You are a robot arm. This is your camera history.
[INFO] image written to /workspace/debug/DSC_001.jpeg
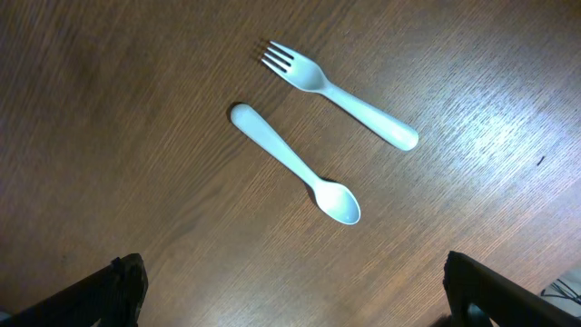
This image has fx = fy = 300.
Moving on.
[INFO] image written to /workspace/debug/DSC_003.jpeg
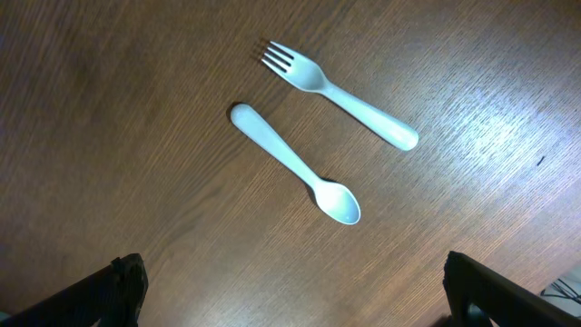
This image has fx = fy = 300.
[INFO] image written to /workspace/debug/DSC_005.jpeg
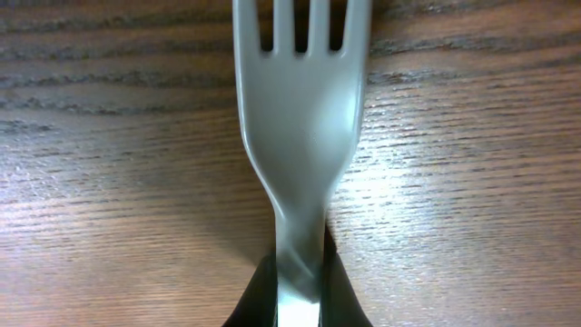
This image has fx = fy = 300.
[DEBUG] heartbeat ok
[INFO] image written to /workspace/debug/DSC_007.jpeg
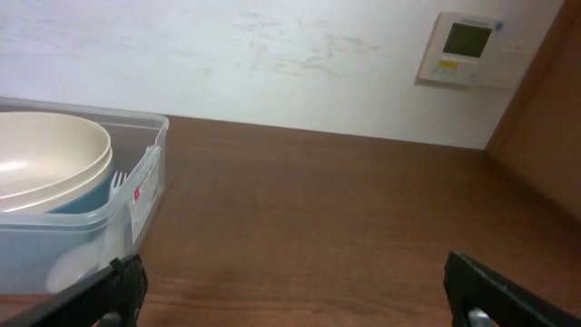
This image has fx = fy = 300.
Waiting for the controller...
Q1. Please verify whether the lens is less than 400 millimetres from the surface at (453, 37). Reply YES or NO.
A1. NO

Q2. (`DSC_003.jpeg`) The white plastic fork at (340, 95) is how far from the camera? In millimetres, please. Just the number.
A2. 257

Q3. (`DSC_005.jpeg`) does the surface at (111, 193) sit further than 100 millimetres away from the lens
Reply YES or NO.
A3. NO

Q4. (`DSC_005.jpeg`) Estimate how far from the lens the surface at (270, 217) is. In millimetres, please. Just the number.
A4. 85

